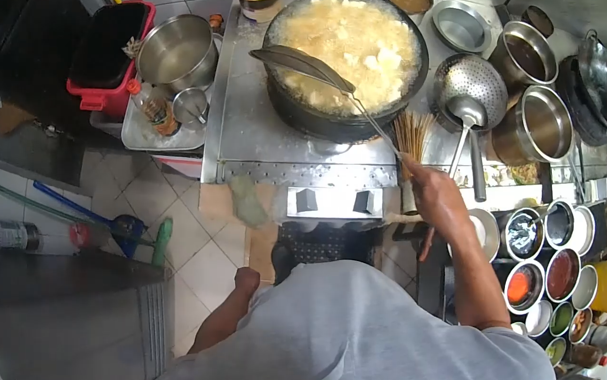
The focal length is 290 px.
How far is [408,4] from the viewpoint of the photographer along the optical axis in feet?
2.62

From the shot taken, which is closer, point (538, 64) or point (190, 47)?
point (538, 64)

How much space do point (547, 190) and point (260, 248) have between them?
127.3 cm

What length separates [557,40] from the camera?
893mm

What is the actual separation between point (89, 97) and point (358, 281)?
42.06 inches

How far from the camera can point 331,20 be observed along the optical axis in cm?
69.5

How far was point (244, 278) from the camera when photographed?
74.6 cm

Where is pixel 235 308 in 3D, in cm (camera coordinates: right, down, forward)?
(-15.5, 27.3, 61.6)

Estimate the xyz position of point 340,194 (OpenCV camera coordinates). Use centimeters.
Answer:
(9.8, 1.2, 77.5)

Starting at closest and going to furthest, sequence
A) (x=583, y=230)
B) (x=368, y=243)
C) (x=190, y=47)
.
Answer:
(x=583, y=230), (x=190, y=47), (x=368, y=243)

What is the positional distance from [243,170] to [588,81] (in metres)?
1.37

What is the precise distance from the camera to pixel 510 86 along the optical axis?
69.1 centimetres

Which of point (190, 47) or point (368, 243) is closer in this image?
point (190, 47)

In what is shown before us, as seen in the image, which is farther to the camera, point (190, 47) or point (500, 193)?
point (190, 47)

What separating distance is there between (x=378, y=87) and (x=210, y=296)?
4.161 feet

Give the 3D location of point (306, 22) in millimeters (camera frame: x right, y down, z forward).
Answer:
(4, -452, 703)

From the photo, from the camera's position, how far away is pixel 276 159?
2.720 ft

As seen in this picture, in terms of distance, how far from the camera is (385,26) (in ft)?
2.29

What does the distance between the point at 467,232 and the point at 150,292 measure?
124.8 cm

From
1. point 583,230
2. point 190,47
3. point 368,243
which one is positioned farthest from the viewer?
point 368,243

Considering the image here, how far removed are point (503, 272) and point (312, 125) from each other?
708 millimetres

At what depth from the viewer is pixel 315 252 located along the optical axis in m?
1.42

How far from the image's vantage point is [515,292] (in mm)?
649
